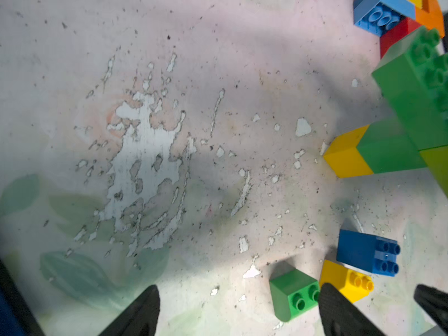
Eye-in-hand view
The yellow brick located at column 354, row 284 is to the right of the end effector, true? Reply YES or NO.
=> YES
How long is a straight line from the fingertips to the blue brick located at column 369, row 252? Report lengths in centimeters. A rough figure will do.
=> 14 centimeters
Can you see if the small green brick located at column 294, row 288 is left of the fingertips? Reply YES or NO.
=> NO
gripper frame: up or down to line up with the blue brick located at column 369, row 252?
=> down
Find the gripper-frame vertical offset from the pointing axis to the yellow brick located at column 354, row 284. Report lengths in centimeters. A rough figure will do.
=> down 6 centimeters
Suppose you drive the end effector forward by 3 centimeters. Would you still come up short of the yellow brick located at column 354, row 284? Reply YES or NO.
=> YES
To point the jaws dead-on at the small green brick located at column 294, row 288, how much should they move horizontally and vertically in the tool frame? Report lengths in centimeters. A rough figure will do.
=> right 4 centimeters, then down 5 centimeters
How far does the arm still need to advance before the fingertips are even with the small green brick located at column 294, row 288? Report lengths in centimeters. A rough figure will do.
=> 4 centimeters
